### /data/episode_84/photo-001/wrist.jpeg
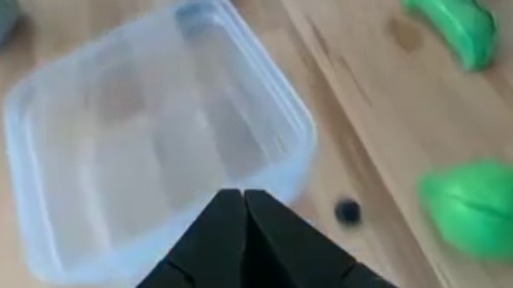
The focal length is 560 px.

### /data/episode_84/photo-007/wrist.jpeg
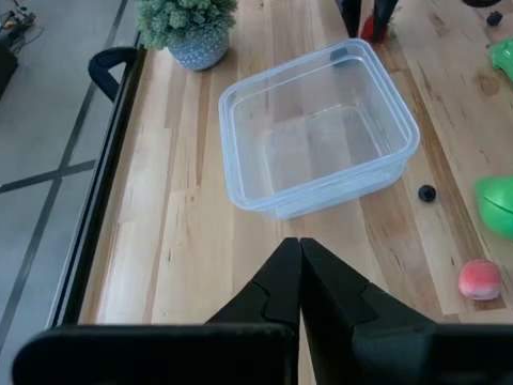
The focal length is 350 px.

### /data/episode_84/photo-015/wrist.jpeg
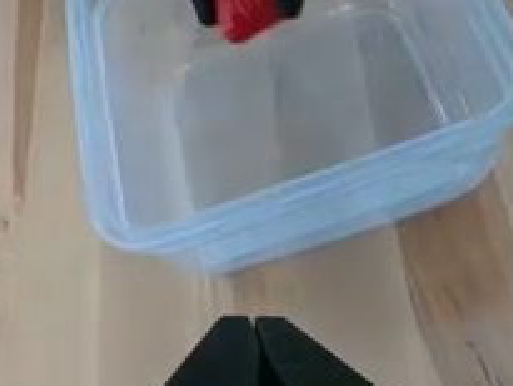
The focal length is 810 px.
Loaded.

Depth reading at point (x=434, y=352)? 0.304 m
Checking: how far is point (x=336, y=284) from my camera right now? 0.330 m
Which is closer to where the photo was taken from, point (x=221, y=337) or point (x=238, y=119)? Point (x=221, y=337)
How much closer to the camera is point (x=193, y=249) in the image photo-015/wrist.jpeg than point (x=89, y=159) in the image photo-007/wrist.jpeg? 1.866 m
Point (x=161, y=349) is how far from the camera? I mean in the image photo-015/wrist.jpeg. 0.334 m
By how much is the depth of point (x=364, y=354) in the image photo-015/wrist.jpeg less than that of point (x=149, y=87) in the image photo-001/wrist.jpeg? 0.101 m
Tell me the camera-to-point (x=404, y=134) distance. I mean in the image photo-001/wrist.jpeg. 0.354 m
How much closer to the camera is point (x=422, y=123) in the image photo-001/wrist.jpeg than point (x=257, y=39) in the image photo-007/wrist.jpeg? 0.179 m
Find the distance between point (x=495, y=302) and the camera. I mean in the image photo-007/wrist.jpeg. 0.242 m
